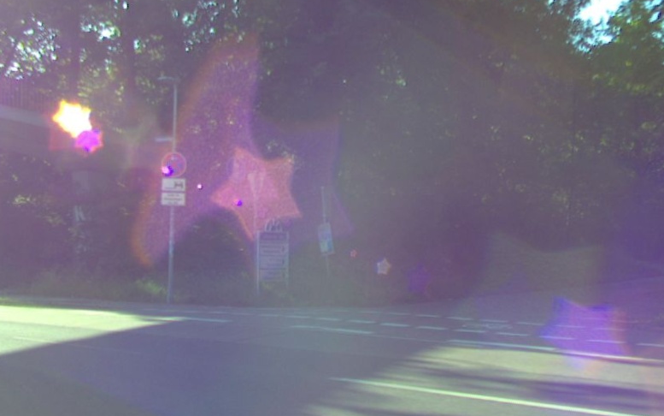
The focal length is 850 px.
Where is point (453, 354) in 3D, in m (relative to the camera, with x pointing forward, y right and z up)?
(10.09, 1.43, -1.69)

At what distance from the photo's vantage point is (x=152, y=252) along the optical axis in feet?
86.5

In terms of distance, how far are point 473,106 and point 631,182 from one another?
29.8 metres

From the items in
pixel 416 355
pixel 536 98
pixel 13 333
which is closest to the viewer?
pixel 416 355

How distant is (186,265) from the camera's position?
2582cm

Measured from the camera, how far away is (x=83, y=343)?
11634 millimetres

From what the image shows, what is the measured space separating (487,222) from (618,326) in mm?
18825

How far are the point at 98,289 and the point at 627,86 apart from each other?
42.2m

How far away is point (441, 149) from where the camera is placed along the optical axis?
3174 cm

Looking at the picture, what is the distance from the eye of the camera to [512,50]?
32.4 m

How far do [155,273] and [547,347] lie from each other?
17.1 meters

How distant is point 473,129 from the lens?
35214mm

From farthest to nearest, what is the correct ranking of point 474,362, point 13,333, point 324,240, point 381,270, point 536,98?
point 536,98
point 381,270
point 324,240
point 13,333
point 474,362

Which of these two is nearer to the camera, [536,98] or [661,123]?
[536,98]

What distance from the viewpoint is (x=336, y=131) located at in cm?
2362

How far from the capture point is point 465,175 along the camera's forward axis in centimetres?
3271

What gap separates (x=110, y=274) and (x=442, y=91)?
14.1 m

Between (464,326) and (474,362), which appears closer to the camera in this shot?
(474,362)

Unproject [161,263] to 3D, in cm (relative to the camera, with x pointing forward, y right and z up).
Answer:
(2572, -519, -163)

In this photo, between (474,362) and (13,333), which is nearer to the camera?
(474,362)

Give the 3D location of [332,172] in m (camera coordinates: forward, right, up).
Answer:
(24.22, 0.02, 0.98)

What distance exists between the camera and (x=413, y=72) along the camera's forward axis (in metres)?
37.8

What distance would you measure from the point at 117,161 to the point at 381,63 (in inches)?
460
